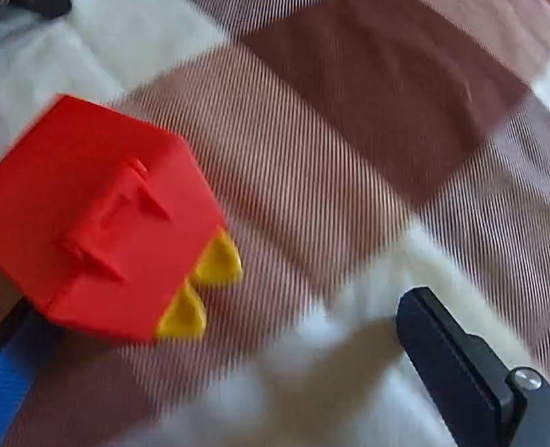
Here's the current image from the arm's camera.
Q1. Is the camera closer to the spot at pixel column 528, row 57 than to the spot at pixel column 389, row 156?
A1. no

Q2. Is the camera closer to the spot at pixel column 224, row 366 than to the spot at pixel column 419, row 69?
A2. yes

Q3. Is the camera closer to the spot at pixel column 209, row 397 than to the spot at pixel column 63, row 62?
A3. yes

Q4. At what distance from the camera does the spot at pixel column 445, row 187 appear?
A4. about 0.141 m

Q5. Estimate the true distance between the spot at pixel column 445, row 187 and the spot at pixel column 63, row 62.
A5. about 0.169 m

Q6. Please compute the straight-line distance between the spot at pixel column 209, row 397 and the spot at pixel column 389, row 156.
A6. about 0.101 m

